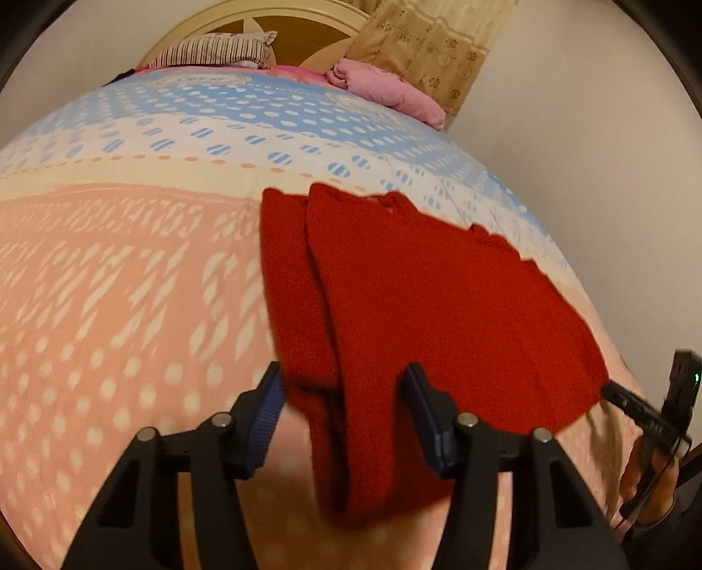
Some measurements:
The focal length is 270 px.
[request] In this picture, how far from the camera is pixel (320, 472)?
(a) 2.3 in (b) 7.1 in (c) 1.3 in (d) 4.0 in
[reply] d
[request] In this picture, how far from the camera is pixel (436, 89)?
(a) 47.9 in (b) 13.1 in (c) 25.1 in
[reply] a
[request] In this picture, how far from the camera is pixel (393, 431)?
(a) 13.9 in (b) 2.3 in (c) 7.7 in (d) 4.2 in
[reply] d
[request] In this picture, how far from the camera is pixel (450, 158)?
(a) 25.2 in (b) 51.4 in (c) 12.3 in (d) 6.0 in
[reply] a
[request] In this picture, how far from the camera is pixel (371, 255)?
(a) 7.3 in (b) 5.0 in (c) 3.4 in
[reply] a
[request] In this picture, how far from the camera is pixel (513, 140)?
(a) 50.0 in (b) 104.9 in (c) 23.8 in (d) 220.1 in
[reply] a
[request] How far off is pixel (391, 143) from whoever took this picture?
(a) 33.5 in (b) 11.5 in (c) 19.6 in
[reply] c
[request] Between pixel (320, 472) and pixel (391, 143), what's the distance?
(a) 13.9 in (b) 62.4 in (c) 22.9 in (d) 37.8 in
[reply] c
